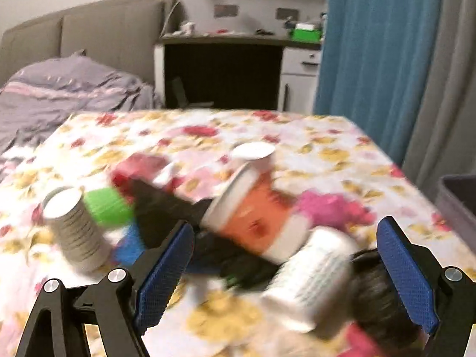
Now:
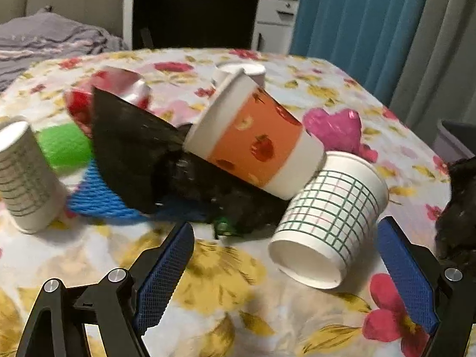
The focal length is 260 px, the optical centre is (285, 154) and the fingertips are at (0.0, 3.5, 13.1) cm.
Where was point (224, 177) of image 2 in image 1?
[233, 246]
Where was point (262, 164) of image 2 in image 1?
[258, 240]
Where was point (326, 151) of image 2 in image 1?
[310, 229]
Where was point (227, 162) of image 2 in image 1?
[233, 237]
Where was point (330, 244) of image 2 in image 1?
[308, 300]
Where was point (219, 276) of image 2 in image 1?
[227, 316]
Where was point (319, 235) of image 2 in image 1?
[299, 292]
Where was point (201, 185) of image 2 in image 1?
[216, 250]
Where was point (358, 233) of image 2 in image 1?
[331, 292]
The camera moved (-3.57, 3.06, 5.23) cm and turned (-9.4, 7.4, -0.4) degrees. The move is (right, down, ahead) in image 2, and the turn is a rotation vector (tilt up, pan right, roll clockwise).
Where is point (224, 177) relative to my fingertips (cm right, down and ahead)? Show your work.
Match in image 1: (233, 246)
Lens distortion: too large to triangulate
Depth: about 18.2 cm
Right of the camera = (x - centre x) * depth / focal length = (224 - 285) * 18.2 / 260 = -4.3 cm
Down from the camera = (y - centre y) * depth / focal length = (177 - 154) * 18.2 / 260 = 1.6 cm
From the fingertips = (right, down, depth) - fingertips = (-4.3, 1.6, 18.2) - (0.0, 3.5, 13.1) = (-4.3, -1.9, 5.1) cm
Is that point where the fingertips would close? no
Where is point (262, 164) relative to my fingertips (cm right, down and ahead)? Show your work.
Match in image 1: (258, 240)
Lens distortion: small
With the camera's turn undone = (258, 240) rotated by (9.4, -7.4, 0.4) degrees = (225, 196)
Shift in x = 225 - 262 = -37 px
Pixels from centre = 225 - 285 = -60 px
Depth = (focal length * move right - pixels from centre * move ahead) / shift = (260 * (-3.57) - (-60) * 5.23) / (-37) = (-928.2 - (-313.8)) / (-37) = -614.4 / (-37) = 16.6 cm
Right of the camera = (x - centre x) * depth / focal length = (262 - 285) * 16.6 / 260 = -1.5 cm
Down from the camera = (y - centre y) * depth / focal length = (164 - 154) * 16.6 / 260 = 0.6 cm
From the fingertips = (right, down, depth) - fingertips = (-1.5, 0.6, 16.6) - (0.0, 3.5, 13.1) = (-1.5, -2.9, 3.5) cm
Is that point where the fingertips would close? no
